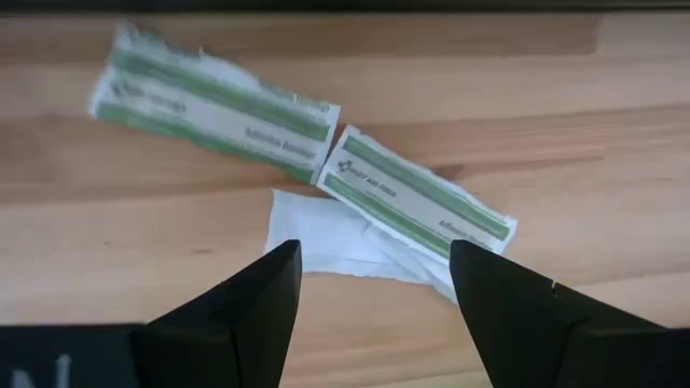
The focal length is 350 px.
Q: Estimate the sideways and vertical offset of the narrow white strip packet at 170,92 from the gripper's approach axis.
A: left by 2.9 in and up by 1.9 in
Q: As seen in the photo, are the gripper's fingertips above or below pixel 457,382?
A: above
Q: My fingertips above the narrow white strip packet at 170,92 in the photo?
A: no
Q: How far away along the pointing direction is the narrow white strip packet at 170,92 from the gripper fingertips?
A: around 1.3 in
